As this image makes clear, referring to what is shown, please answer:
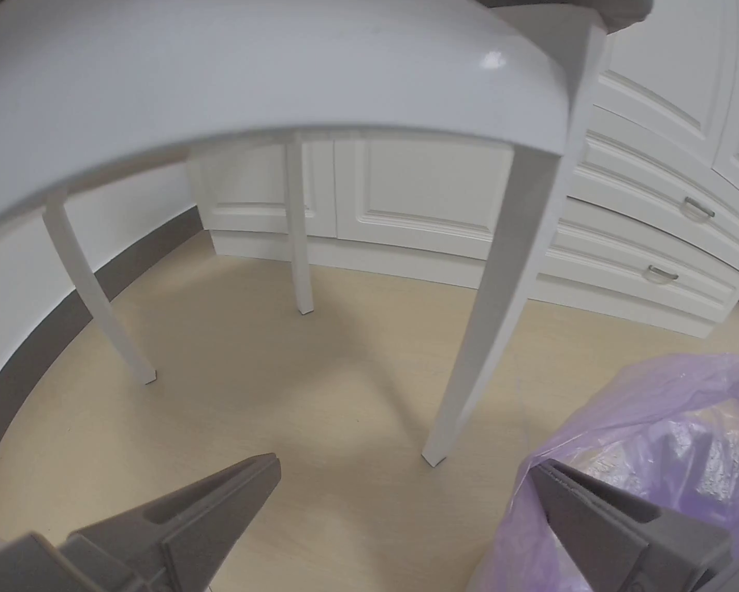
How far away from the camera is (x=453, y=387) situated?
21.4 cm

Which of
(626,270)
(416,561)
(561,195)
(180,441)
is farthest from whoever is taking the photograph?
(626,270)

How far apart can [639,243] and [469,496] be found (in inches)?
24.97

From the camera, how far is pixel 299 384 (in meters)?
0.406

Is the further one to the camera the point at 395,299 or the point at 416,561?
the point at 395,299

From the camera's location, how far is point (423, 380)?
0.412 meters

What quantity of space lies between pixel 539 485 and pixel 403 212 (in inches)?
21.37

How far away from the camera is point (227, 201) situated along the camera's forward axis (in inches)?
24.73

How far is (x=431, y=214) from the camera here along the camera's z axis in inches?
21.32

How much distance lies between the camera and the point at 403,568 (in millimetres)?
198

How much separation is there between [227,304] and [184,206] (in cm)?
49.4

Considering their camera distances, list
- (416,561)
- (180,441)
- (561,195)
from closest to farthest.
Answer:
1. (561,195)
2. (416,561)
3. (180,441)

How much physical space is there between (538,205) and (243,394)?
44.1 centimetres

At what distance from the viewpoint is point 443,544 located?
0.218 meters

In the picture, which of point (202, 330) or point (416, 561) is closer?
point (416, 561)

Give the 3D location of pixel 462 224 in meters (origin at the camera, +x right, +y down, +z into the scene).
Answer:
(0.192, -0.152, 0.537)

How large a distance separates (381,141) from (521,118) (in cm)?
47.5

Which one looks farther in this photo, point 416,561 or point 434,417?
point 434,417

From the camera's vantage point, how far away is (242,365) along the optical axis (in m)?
0.434

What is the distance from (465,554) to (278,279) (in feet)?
2.105

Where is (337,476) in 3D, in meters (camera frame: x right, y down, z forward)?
(-0.044, 0.223, 0.291)

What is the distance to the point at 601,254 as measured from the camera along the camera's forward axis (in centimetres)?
47.1

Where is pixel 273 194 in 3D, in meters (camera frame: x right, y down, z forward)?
(-0.221, -0.235, 0.591)
